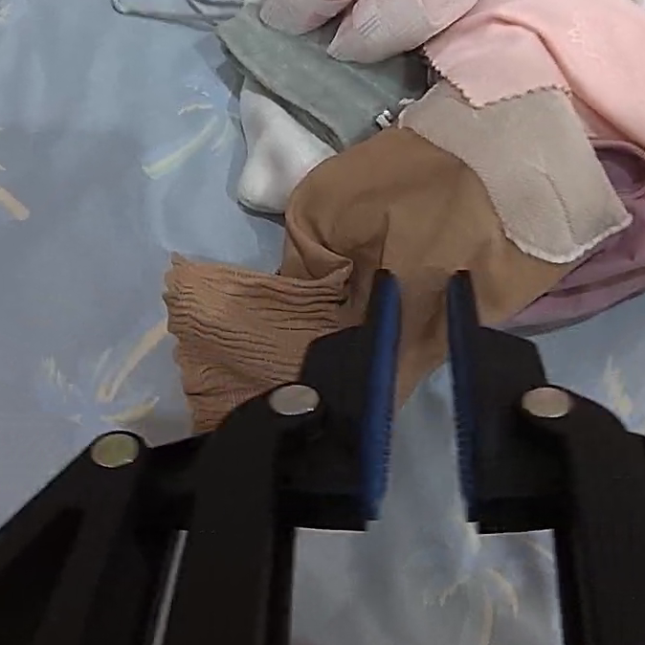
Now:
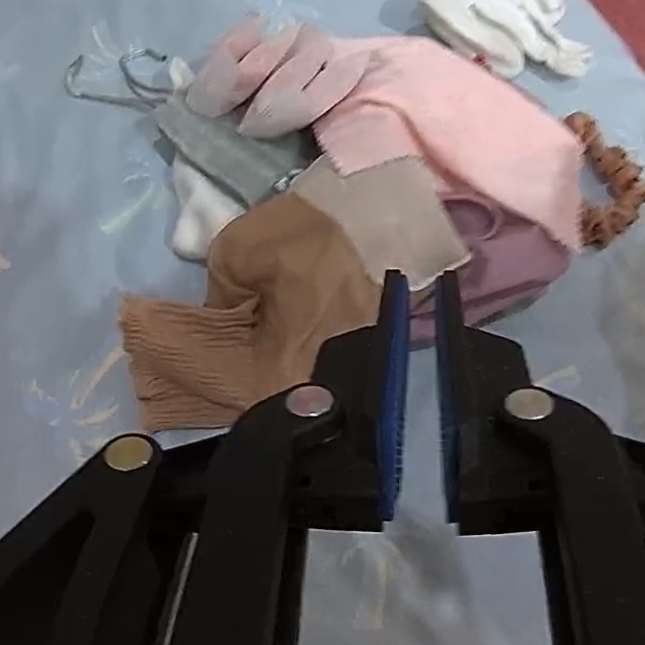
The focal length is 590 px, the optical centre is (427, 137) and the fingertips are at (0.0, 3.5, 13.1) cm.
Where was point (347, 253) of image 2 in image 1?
[484, 209]
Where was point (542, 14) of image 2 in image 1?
out of view
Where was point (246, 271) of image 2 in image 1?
[340, 230]
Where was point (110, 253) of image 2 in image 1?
[156, 203]
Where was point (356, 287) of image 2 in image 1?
[494, 255]
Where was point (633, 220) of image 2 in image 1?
out of view
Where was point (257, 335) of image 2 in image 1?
[348, 315]
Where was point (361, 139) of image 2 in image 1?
[492, 63]
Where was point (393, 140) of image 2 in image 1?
[534, 66]
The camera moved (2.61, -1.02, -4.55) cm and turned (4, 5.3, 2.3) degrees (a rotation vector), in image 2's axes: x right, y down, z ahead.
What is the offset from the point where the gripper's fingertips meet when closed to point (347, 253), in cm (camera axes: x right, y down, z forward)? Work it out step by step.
Match in image 1: (484, 209)
Lens distortion: small
Without the rotation = (484, 209) rotated by (-4, -5.3, -2.3) degrees = (433, 250)
Shift in x = 433 - 347 = 86 px
Pixels from centre = 433 - 427 = 6 px
Depth = (focal length × move right - pixels from centre × move ahead) / shift = (590 × 2.61 - 6 × (-4.55)) / 86 = (1539.9 - (-27.3)) / 86 = 1567.2 / 86 = 18.2 cm
Right of the camera = (x - centre x) × depth / focal length = (347 - 427) × 18.2 / 590 = -2.5 cm
Down from the camera = (y - centre y) × depth / focal length = (253 - 137) × 18.2 / 590 = 3.6 cm
Offset = (right, down, depth) - fingertips = (-2.5, 3.6, 18.2) - (0.0, 3.5, 13.1) = (-2.5, 0.1, 5.1) cm
Would the fingertips close on that exact spot? no
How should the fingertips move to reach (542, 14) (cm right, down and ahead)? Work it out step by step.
Match in image 1: out of view, so can't triangulate
Depth ≈ 34.7 cm
Right of the camera ≈ 6.9 cm
Down from the camera ≈ -7.4 cm
Offset = (right, down, depth) - fingertips = (6.9, -7.4, 34.7) - (0.0, 3.5, 13.1) = (6.9, -10.9, 21.6) cm
Would the fingertips close on that exact spot? no
